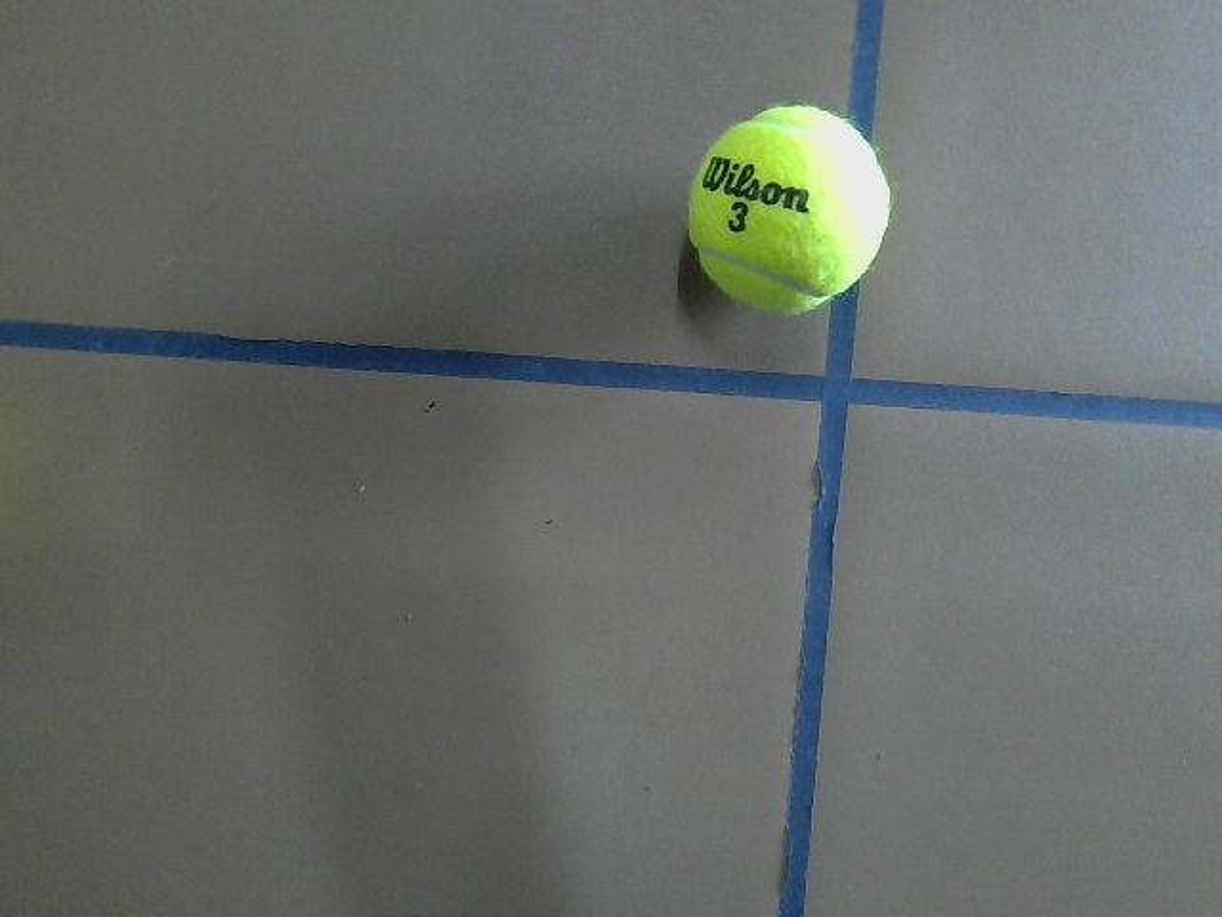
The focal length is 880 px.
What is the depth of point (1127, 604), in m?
0.355
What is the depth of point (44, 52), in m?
0.336
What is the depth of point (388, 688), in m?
0.353
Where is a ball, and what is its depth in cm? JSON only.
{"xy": [791, 195], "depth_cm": 27.8}
